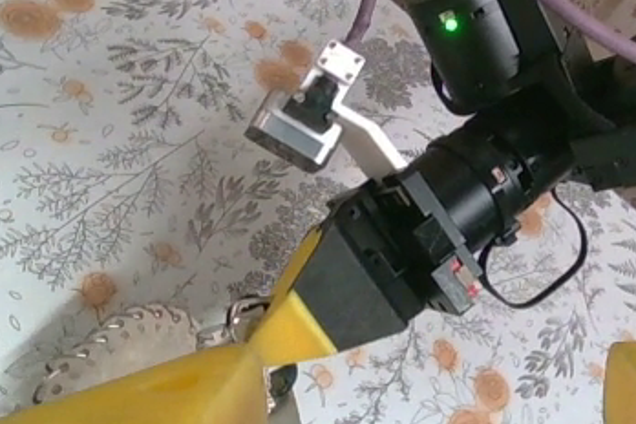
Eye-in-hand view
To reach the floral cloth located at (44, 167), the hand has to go left.
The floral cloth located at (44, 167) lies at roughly 417 mm from the camera.
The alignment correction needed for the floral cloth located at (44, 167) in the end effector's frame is 226 mm to the left and 138 mm down.
